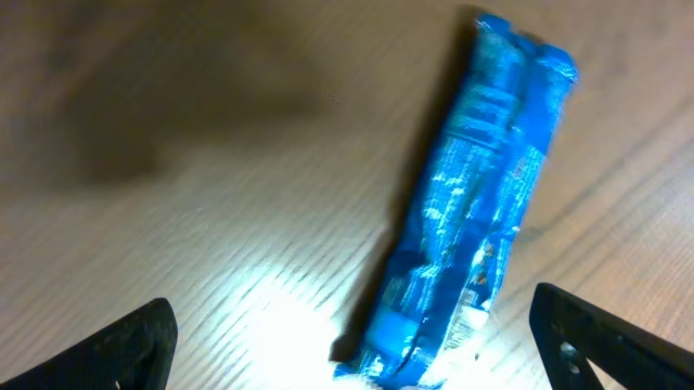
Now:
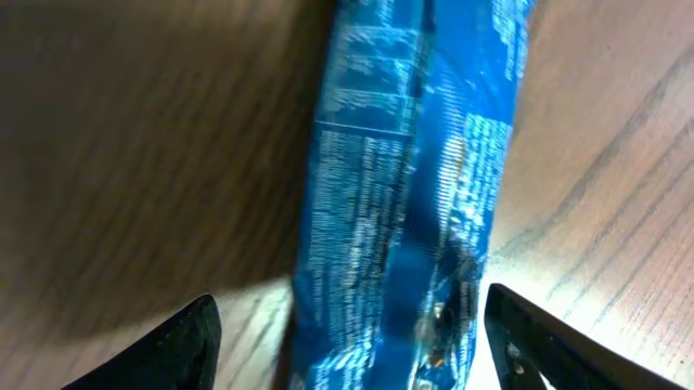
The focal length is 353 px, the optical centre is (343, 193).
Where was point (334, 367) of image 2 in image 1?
[420, 276]
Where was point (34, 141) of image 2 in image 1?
[284, 103]
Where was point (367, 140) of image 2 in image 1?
[472, 146]
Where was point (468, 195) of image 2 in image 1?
[518, 187]
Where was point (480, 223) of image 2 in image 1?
[518, 208]
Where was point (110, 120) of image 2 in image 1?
[326, 101]
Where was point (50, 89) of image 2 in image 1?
[302, 76]
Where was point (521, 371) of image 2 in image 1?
on the gripper
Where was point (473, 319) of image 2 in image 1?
[502, 263]
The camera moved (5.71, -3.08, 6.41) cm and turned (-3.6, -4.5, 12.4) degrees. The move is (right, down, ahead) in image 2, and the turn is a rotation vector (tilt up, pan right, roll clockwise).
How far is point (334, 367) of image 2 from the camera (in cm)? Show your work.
Same point in image 1: (420, 276)
Lens distortion: small
Corrected for the turn = (420, 276) rotated by (3.6, 4.5, -12.4) degrees = (462, 233)
Disparity in y = 233 − 367 = -134 px
Pixels from centre = 233 − 193 = 40 px
Depth = (focal length × move down − pixels from centre × move ahead) ÷ disparity = (353 × (-3.08) − 40 × 6.41) ÷ (-134) = (-1087.24 − 256.4) ÷ (-134) = -1343.64 ÷ (-134) = 10.0 cm
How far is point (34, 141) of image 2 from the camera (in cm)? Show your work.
Same point in image 1: (284, 103)
Lens distortion: small
Corrected for the turn = (284, 103) rotated by (3.6, 4.5, -12.4) degrees = (291, 92)
Disparity in x = 291 − 34 = 257 px
Pixels from centre = 291 − 343 = -52 px
Depth = (focal length × move right − pixels from centre × move ahead) ÷ disparity = (353 × 5.71 − (-52) × 6.41) ÷ 257 = (2015.63 − (-333.32)) ÷ 257 = 2348.95 ÷ 257 = 9.1 cm
